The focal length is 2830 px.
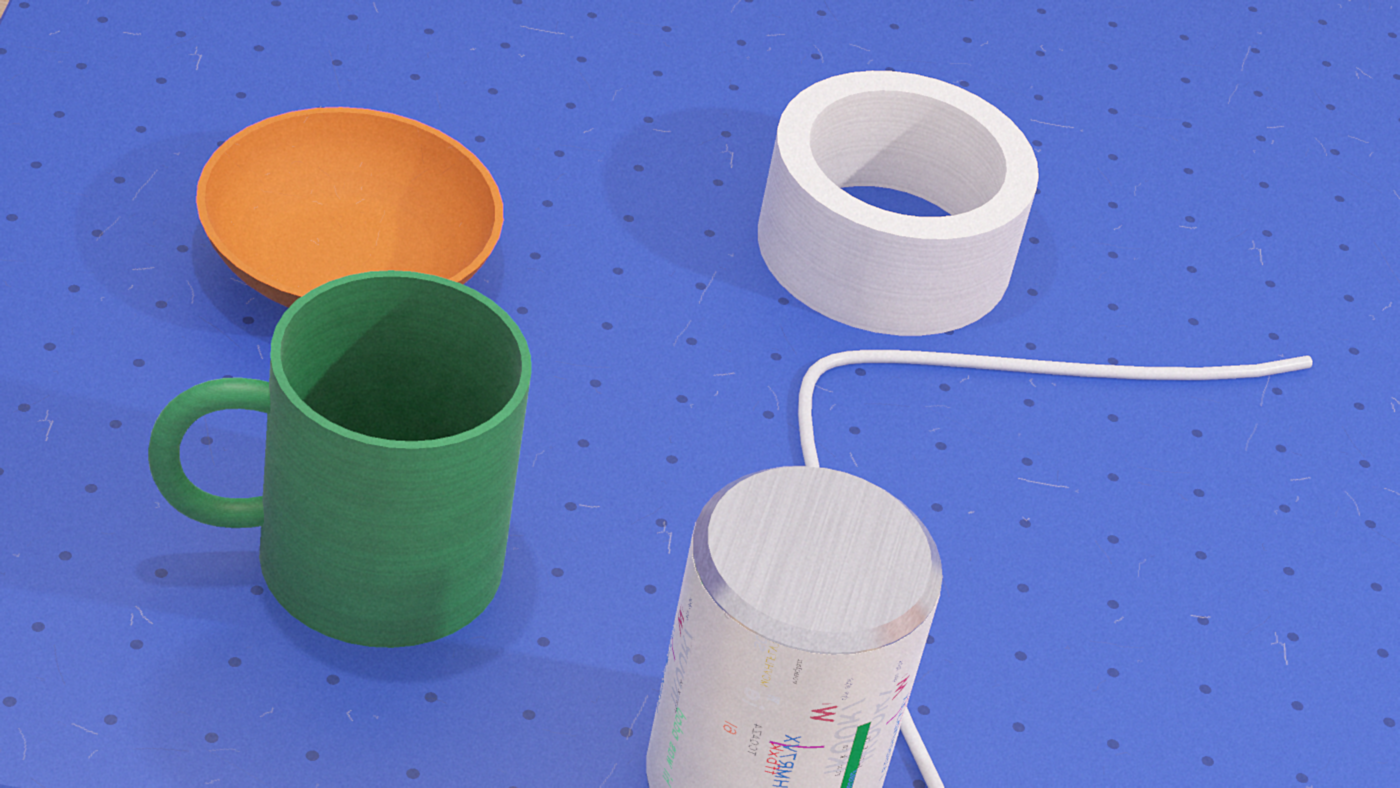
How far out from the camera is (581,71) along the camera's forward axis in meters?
1.153

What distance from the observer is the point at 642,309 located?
105.2 cm

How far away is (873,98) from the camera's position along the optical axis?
3.590 ft

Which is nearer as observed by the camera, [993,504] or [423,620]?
[423,620]

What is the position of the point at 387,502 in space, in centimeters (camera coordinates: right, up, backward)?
(-9.6, -3.3, -86.8)

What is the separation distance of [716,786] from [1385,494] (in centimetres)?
32.2

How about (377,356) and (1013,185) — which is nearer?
(377,356)

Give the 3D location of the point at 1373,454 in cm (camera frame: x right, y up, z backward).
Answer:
(25.1, -2.3, -105.3)

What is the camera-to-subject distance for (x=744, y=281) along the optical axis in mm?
1072

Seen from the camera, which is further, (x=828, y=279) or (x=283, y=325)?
(x=828, y=279)

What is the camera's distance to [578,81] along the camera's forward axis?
1.148 m

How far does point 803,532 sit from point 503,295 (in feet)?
0.841

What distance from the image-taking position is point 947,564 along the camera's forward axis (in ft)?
3.212

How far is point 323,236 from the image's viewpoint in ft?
3.444

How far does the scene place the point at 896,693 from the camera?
2.719ft

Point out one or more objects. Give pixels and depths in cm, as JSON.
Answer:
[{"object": "mug", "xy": [360, 498], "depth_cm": 86.8}, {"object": "can", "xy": [794, 635], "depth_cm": 79.7}]

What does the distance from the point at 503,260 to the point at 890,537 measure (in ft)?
0.924

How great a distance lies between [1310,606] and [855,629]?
0.255 meters
